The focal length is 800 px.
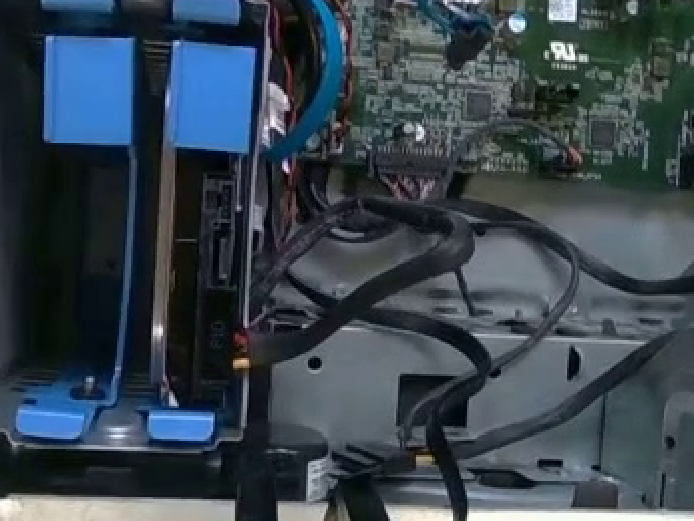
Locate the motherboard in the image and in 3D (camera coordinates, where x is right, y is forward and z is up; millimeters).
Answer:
(566,33), at (95, 363, 99)

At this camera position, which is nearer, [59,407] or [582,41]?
[59,407]

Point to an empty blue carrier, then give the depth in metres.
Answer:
(91, 93), 0.187 metres

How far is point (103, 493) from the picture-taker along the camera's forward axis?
17.9cm

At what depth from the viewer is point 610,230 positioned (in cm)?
38.3

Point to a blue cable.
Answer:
(318, 9)

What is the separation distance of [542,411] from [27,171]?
18.7 centimetres

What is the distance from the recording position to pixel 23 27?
0.198 m

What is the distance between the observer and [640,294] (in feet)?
1.210

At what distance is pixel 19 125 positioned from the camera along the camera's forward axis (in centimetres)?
22.3

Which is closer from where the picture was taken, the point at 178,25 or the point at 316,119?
the point at 178,25

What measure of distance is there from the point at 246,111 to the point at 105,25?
0.041 meters

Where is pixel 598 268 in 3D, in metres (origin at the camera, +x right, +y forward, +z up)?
(0.109, 0.367, -0.004)

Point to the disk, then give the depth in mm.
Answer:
[204, 244], 199 mm

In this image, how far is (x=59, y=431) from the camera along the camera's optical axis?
181mm

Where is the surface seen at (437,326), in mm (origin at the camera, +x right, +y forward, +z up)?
(29, 264, -22)

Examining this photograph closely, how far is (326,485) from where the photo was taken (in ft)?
0.741

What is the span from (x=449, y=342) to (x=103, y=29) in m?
0.145

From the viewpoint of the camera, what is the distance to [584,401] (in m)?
0.268

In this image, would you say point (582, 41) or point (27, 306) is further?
point (582, 41)

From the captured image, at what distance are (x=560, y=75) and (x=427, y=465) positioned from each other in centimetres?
20.0
